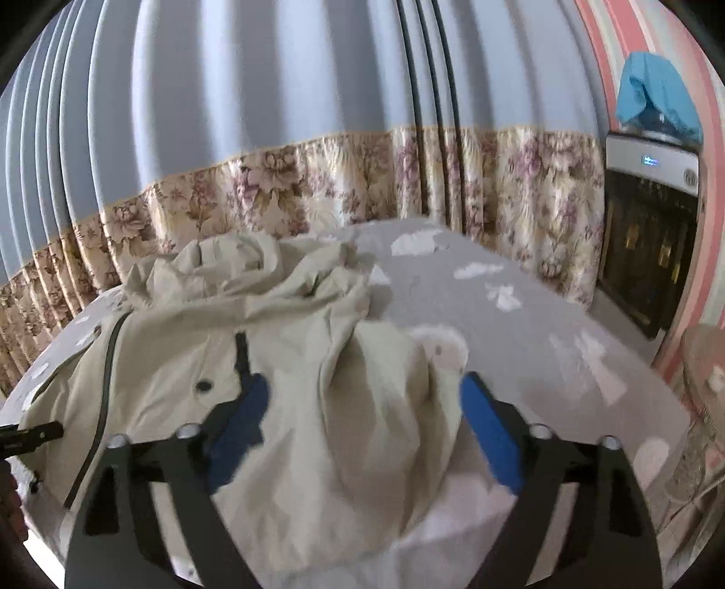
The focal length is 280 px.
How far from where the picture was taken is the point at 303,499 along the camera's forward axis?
124 mm

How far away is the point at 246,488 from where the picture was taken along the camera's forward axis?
0.430ft

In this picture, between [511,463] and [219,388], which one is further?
[219,388]

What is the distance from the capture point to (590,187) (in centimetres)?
59.1

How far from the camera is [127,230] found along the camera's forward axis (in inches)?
24.09

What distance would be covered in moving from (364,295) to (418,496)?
221 millimetres

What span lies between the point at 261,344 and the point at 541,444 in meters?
0.250

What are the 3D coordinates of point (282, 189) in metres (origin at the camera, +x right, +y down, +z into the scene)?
(-0.223, -0.301, 0.714)

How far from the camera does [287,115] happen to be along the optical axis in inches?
24.45

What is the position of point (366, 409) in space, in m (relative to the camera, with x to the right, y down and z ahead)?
(0.002, 0.072, 0.170)

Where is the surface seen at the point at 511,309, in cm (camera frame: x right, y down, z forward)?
(15.7, 1.2, 26.8)

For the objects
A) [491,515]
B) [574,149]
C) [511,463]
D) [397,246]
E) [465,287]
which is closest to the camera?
[511,463]

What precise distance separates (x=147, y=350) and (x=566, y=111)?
3.508ft

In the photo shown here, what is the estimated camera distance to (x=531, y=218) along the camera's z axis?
2.230ft

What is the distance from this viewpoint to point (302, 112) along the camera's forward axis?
0.606 m

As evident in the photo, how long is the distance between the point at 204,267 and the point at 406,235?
37.6 centimetres

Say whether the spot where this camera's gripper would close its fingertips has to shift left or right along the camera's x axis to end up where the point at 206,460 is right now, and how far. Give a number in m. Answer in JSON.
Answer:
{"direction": "left", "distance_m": 0.044}

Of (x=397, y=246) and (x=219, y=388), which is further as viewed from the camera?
(x=397, y=246)

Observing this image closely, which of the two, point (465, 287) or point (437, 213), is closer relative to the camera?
point (465, 287)

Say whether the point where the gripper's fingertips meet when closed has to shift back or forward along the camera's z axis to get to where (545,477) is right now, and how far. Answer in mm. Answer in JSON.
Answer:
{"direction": "back", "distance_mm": 81}

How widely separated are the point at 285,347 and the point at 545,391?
0.226 metres

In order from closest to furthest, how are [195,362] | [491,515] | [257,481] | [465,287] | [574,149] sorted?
[491,515]
[257,481]
[195,362]
[465,287]
[574,149]

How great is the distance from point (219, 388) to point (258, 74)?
764mm

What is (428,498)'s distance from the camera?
0.391 ft

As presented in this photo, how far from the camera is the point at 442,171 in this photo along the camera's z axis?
0.689 m

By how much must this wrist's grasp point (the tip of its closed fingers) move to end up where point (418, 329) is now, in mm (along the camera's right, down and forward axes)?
(51, -7, 129)

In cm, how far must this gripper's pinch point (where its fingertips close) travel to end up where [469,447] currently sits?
8.6
